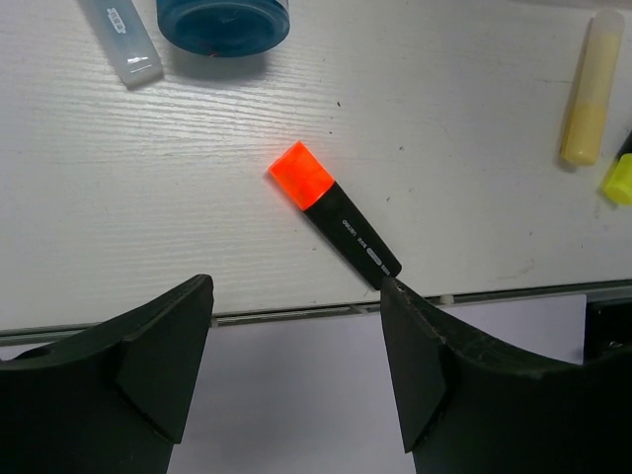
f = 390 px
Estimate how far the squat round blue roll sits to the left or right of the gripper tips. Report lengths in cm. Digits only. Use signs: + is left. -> +3.6
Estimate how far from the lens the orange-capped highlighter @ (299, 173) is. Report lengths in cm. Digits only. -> 22.7
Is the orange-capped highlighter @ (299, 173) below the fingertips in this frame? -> no
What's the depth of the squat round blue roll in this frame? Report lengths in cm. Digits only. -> 19.2
